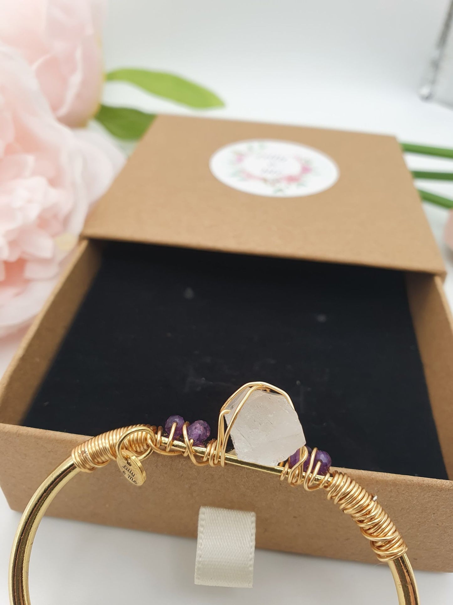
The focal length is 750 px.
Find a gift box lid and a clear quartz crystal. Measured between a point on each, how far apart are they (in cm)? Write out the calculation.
Gift box lid: at (269, 195), depth ≈ 20.7 cm
Clear quartz crystal: at (265, 428), depth ≈ 12.4 cm
Gap across the image ≈ 5.0 cm
Depth gap = 20.7 − 12.4 = 8.3 cm
Total distance = √(gap across the image² + depth gap²) = √(5.0² + 8.3²) = 9.7 cm
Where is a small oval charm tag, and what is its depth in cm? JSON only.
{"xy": [131, 467], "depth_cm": 12.8}
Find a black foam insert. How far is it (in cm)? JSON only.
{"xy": [244, 339], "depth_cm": 17.8}
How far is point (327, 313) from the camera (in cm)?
18.9
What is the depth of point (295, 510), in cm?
13.9
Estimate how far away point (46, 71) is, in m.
0.201
